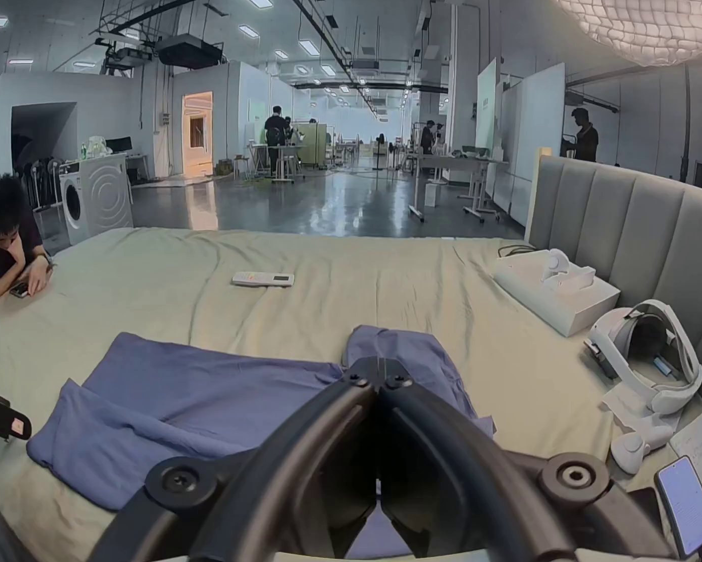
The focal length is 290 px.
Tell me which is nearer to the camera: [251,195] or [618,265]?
[618,265]

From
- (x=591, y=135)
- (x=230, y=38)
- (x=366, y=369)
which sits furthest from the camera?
(x=230, y=38)

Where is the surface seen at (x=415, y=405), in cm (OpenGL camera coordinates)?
(1.8, -3.6, -7.8)

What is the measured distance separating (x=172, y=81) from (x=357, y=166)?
5.76m

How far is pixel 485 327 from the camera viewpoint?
21.21 inches

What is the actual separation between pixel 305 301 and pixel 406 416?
0.58 meters

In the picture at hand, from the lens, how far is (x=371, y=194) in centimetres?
444.6

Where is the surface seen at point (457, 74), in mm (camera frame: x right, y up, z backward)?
(2140, 4183, -4545)

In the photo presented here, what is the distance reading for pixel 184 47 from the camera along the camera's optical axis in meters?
4.28

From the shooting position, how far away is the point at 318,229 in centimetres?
282.9

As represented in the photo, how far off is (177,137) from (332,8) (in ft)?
16.81

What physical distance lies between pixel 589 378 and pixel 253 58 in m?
8.56

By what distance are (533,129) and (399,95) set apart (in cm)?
456.6

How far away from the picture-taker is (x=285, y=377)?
432 millimetres

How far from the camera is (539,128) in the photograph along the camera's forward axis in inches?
89.05

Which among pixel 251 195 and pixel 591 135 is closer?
pixel 591 135

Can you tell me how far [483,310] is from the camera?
590 mm

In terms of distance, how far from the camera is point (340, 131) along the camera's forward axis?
20.744ft

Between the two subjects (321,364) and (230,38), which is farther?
(230,38)

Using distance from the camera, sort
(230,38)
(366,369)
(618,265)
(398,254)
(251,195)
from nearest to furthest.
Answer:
(366,369)
(618,265)
(398,254)
(251,195)
(230,38)

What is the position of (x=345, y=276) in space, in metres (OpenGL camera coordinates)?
(-0.015, 0.011, -0.757)

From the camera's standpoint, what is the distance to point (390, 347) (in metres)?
0.46

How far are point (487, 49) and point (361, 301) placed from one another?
21.661 ft
